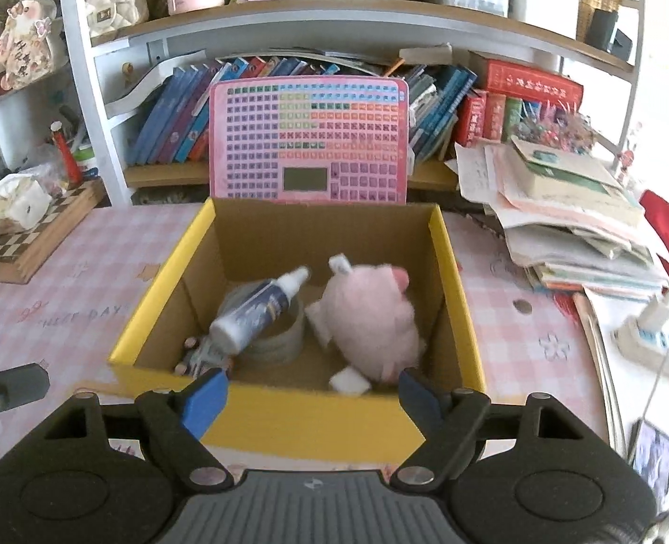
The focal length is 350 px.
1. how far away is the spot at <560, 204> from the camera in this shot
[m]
About 0.393 meters
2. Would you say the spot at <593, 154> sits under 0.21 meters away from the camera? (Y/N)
N
